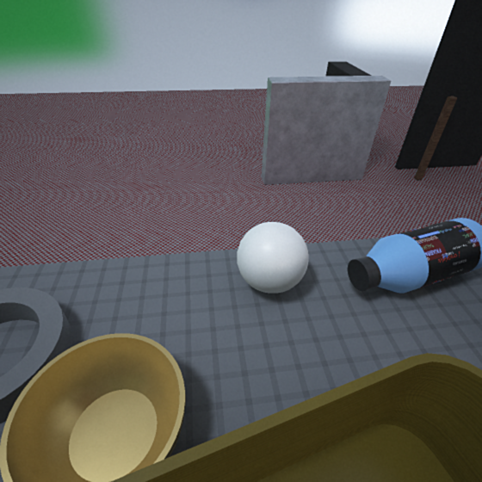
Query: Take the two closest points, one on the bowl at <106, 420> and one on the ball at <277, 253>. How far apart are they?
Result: About 9.6 cm
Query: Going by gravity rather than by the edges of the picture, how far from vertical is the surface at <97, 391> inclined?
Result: About 46 degrees
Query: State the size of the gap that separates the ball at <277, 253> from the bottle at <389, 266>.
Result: About 3.9 cm
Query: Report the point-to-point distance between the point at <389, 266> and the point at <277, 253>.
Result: About 10.3 cm
